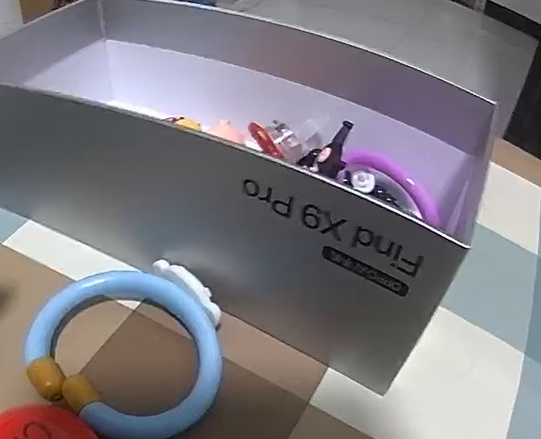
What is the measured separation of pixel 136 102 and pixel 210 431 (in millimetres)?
180

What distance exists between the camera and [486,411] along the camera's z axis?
0.152 m

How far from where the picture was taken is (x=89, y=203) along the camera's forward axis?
165 millimetres

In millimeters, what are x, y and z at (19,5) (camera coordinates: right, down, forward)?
(-557, -577, 1102)

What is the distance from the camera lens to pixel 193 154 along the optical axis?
0.434 feet

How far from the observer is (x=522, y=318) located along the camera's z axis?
18.6 cm

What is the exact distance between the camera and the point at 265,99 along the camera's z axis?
0.737ft

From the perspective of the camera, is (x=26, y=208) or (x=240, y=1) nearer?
(x=26, y=208)

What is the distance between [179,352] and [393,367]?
6.5cm

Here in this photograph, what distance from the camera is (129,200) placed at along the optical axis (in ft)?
0.510

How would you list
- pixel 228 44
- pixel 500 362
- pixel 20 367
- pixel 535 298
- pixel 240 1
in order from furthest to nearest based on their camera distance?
pixel 240 1
pixel 228 44
pixel 535 298
pixel 500 362
pixel 20 367

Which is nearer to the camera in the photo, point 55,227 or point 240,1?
point 55,227

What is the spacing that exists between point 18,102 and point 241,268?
0.088 meters

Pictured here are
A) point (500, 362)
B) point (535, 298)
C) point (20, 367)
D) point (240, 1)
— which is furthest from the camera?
point (240, 1)

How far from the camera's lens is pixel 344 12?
1697 mm

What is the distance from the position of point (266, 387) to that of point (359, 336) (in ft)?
0.104

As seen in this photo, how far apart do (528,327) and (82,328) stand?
166mm

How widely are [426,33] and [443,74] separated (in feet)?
1.164

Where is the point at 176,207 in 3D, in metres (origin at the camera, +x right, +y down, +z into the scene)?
(-0.027, -0.004, 0.147)

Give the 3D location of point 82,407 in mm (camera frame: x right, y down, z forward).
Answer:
(-50, 50, 124)

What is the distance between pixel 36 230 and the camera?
18.6 cm

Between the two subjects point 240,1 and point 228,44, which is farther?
point 240,1

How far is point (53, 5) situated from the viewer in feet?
3.419
